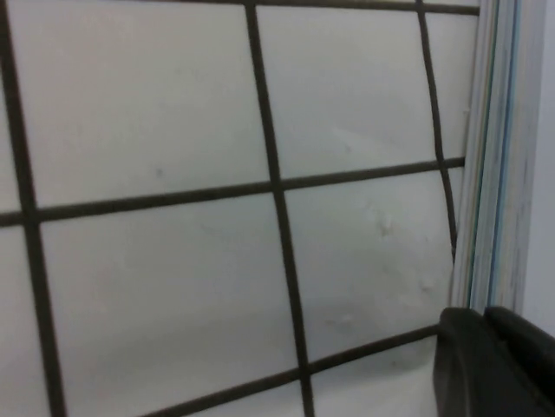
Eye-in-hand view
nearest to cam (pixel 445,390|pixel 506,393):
pixel 506,393
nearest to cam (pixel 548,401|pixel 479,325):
pixel 548,401
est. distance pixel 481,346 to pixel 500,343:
4 mm
